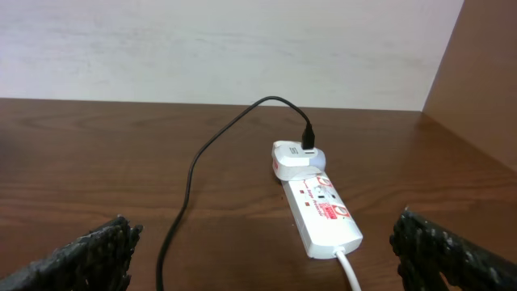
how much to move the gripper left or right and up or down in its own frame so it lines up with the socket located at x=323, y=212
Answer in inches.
3.0 in to the right / 4.8 in down
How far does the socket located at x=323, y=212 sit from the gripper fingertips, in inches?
8.7 in
